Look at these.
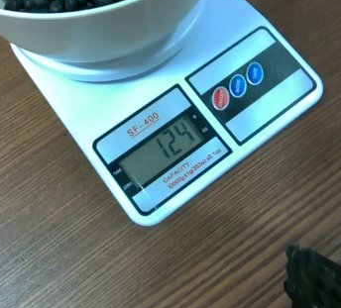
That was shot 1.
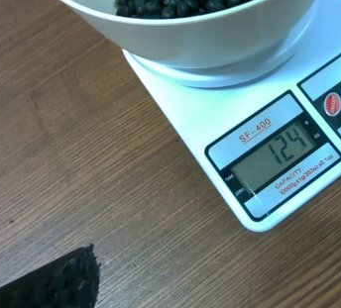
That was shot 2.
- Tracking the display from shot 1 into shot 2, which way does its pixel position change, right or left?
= right
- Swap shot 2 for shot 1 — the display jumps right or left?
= left
